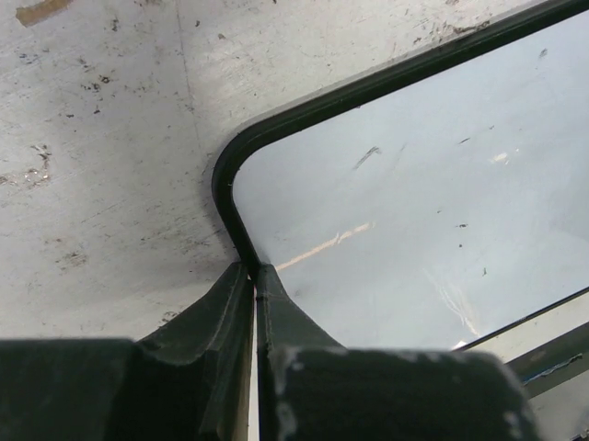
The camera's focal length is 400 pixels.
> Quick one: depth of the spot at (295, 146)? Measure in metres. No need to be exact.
0.12 meters or so.
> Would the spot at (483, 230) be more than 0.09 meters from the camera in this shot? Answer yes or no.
Yes
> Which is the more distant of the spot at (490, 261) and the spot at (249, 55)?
That would be the spot at (490, 261).
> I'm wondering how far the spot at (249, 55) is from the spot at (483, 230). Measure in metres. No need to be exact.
Around 0.14 meters, point to point.
